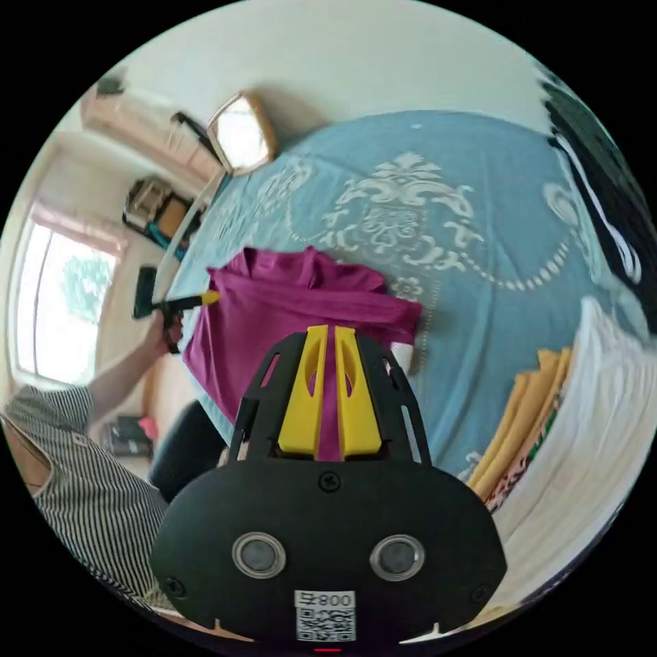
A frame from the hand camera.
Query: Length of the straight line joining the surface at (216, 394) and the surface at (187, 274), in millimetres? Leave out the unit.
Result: 864
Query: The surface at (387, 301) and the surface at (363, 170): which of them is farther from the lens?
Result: surface at (363, 170)
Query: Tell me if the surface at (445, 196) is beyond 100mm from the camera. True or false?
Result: true
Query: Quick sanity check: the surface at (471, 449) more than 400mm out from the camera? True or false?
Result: false
